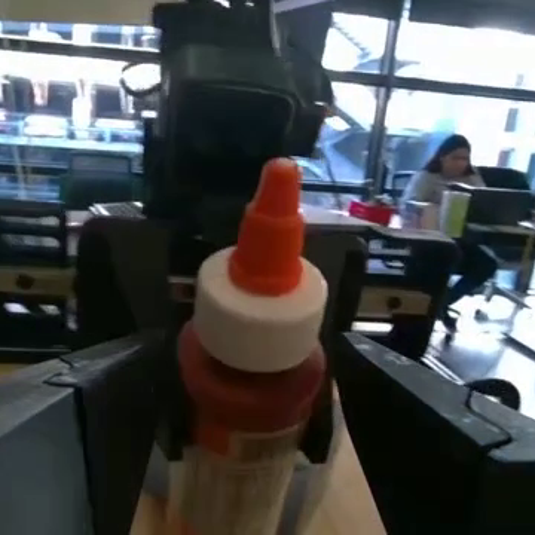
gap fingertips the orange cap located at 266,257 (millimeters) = 26
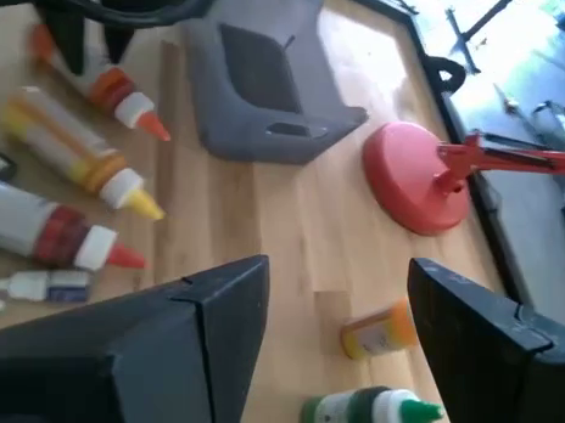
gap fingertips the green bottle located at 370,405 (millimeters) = 158
